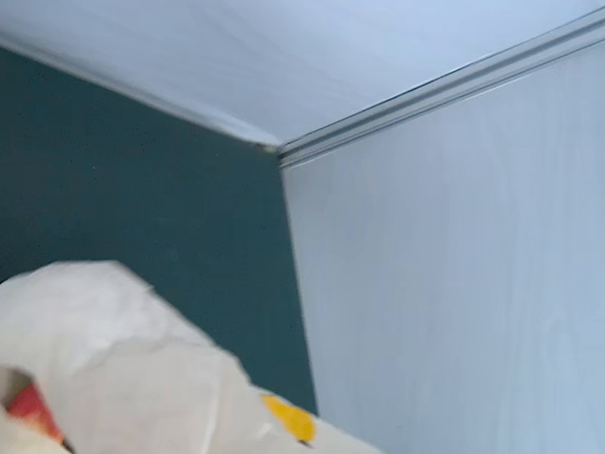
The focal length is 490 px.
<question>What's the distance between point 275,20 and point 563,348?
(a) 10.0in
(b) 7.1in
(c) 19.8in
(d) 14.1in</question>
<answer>c</answer>
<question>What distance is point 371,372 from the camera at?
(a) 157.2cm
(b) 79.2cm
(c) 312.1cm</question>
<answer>b</answer>
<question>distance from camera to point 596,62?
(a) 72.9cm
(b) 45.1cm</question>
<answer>a</answer>
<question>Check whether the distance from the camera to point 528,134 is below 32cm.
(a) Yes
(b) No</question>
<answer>b</answer>
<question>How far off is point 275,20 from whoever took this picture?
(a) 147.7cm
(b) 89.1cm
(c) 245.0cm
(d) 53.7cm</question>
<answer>d</answer>
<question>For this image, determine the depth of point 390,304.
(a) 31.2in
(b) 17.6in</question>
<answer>a</answer>
